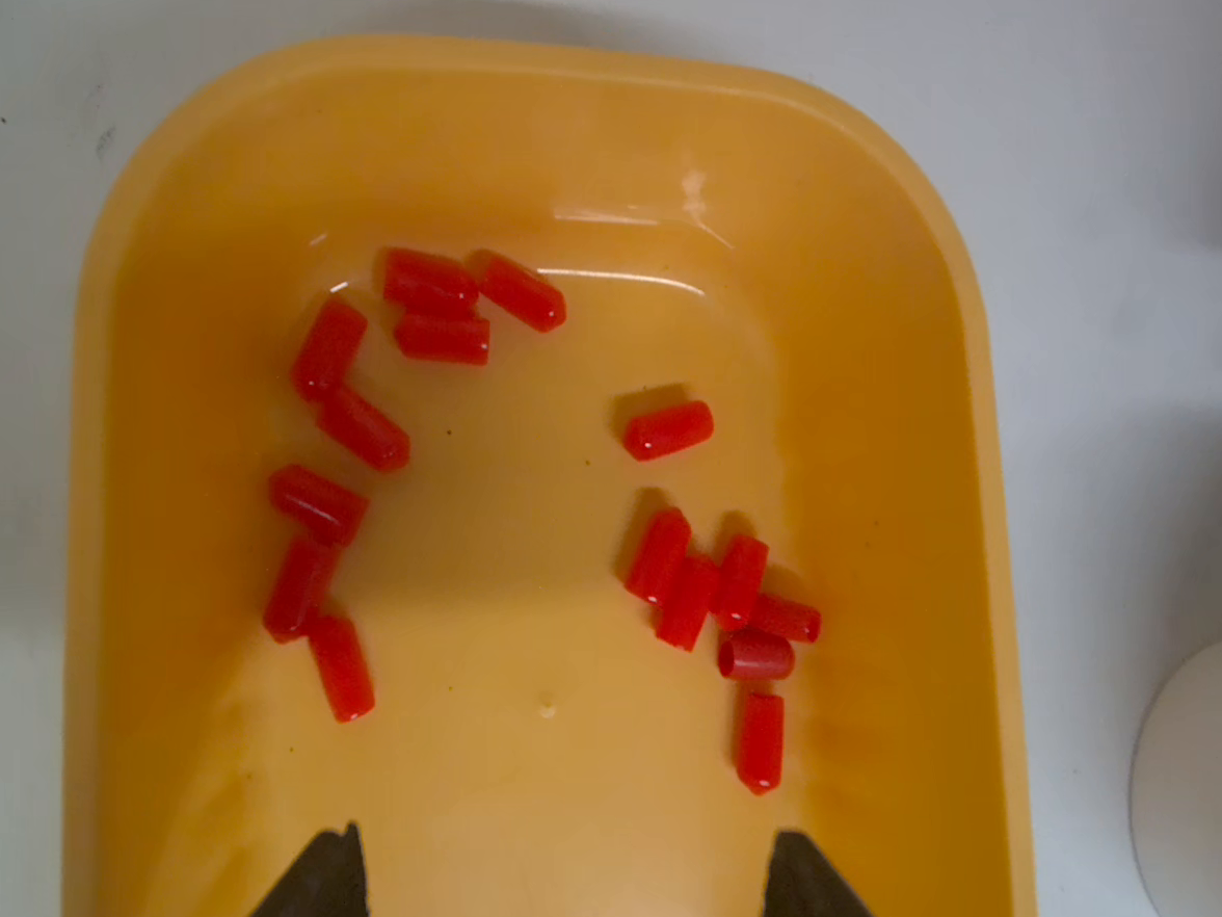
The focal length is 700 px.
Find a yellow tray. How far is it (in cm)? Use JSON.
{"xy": [742, 234], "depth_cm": 17.7}
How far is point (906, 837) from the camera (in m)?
0.158
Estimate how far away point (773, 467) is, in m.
0.196
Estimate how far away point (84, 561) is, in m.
0.106
